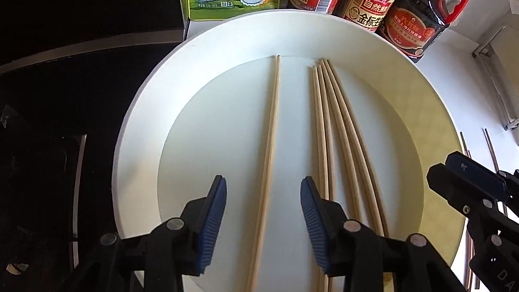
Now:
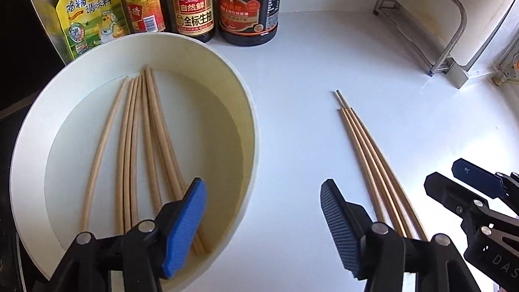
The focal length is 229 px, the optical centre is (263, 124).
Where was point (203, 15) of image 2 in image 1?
[379, 18]
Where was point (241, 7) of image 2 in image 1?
[419, 29]
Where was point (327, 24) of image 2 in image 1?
[447, 58]
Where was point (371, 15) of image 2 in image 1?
[471, 57]
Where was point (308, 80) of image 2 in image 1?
hidden
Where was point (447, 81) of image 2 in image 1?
[512, 137]
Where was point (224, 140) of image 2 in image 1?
[412, 169]
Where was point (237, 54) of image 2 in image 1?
hidden
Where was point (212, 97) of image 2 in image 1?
[398, 119]
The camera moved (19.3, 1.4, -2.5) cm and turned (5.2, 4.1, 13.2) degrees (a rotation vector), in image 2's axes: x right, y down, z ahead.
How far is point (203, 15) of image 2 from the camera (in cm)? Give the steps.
Same point in image 1: (379, 18)
Lens distortion: too large to triangulate
Estimated depth: about 30.5 cm
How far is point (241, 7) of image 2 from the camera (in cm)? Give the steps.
Same point in image 1: (419, 29)
Lens distortion: too large to triangulate
Estimated depth: about 29.0 cm
